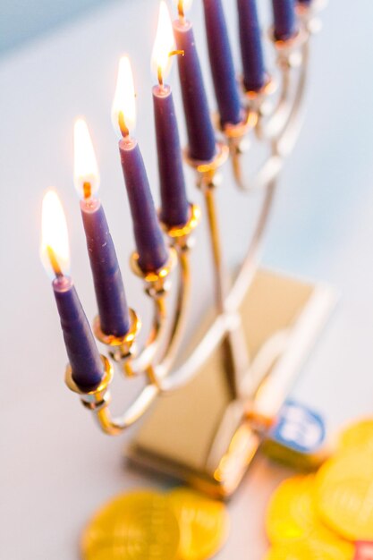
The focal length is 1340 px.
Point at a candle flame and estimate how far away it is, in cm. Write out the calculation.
Location: (54, 236)
Edges: (50, 190), (57, 275)
Size in the image = √((57 − 50)² + (275 − 190)²) = 85 px
Real size ≈ 2.8 cm
Distance = focal length × real size ÷ size in the image = 1340 × 2.8 ÷ 85 = 44.1 cm
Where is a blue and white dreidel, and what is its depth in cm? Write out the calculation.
Location: (296, 436)
Edges: (291, 401), (301, 468)
Size in the image = √((301 − 291)² + (468 − 401)²) = 68 px
Real size ≈ 2.9 cm
Distance = focal length × real size ÷ size in the image = 1340 × 2.9 ÷ 68 = 57.1 cm
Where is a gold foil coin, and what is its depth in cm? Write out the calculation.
Location: (294, 512)
Edges: (292, 540), (297, 476)
Size in the image = √((297 − 292)² + (540 − 476)²) = 64 px
Real size ≈ 2.7 cm
Distance = focal length × real size ÷ size in the image = 1340 × 2.7 ÷ 64 = 56.5 cm
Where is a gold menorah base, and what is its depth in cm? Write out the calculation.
Location: (208, 403)
Edges: (173, 476), (314, 284)
Size in the image = √((314 − 173)² + (476 − 284)²) = 238 px
Real size ≈ 10.7 cm
Distance = focal length × real size ÷ size in the image = 1340 × 10.7 ÷ 238 = 60.2 cm
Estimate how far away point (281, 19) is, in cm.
55.2
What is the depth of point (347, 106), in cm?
73.0
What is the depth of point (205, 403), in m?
0.61
